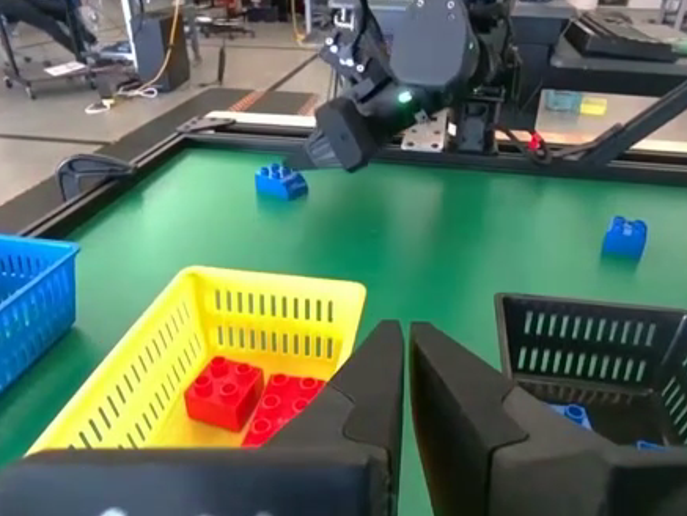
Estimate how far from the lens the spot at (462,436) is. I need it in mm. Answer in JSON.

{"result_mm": 67}

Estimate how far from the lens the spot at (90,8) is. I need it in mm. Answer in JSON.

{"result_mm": 3989}

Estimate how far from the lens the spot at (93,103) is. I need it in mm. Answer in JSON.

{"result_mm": 3738}

